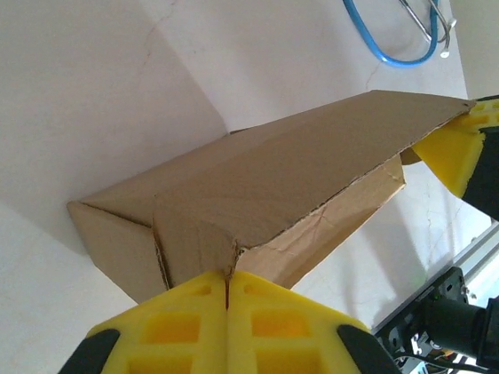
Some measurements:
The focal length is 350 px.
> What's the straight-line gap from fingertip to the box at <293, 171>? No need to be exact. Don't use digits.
Five centimetres.
